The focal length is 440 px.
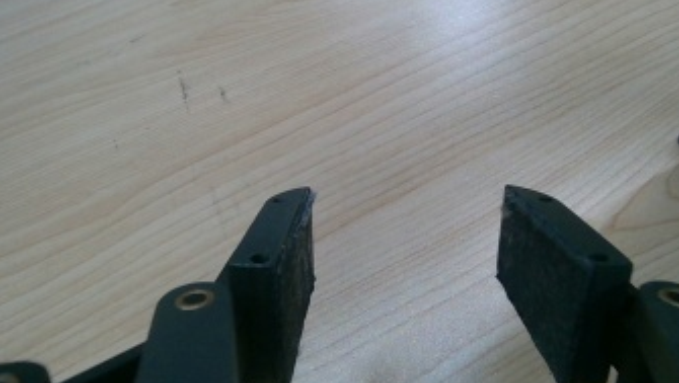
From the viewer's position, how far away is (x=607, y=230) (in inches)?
6.29

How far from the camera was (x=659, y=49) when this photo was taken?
20.5 centimetres

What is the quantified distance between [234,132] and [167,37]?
112 mm

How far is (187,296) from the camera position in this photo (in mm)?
71

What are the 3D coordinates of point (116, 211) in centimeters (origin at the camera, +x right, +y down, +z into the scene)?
(-10.6, 1.0, 21.3)

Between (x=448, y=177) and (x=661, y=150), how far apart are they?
8.8cm

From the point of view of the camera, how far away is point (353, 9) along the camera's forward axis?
0.272 metres

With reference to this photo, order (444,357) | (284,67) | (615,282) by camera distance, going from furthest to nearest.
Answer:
1. (284,67)
2. (444,357)
3. (615,282)

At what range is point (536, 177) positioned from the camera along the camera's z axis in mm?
179

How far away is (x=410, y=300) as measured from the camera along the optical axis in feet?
0.523

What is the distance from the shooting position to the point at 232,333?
0.062 metres

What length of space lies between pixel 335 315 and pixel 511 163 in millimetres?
98

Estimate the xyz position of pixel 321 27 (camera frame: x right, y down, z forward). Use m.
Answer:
(-0.011, -0.100, 0.267)

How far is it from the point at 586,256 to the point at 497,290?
90 millimetres

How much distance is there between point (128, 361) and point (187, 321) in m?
0.012

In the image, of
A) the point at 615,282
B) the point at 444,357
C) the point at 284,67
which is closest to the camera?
the point at 615,282

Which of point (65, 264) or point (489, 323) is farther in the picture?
point (65, 264)

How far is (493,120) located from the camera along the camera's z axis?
0.200m

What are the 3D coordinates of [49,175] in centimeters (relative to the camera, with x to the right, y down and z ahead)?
(-15.2, -0.9, 23.7)

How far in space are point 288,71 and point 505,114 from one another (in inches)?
4.72

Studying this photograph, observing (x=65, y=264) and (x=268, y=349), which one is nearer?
(x=268, y=349)

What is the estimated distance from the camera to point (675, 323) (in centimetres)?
5.8

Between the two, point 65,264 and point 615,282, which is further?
point 65,264
